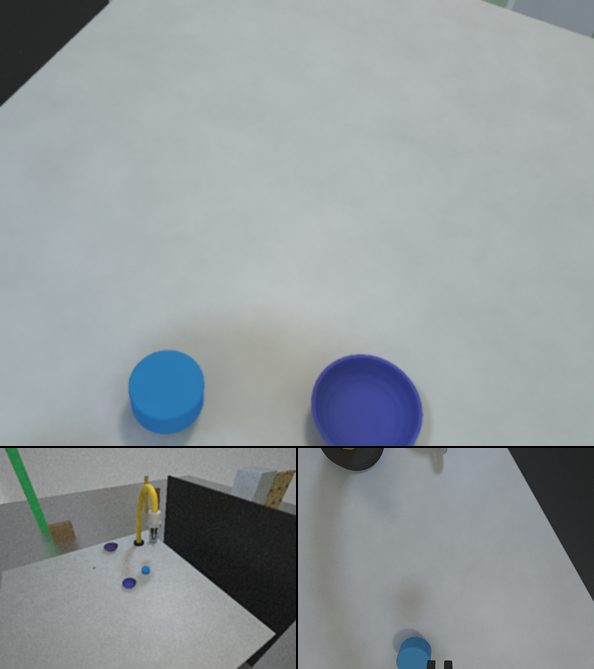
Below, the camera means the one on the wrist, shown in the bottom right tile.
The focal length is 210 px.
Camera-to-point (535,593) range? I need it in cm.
35.8
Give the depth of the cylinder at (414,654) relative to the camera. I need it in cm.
34.4
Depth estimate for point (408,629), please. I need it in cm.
37.0
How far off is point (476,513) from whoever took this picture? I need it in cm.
33.1
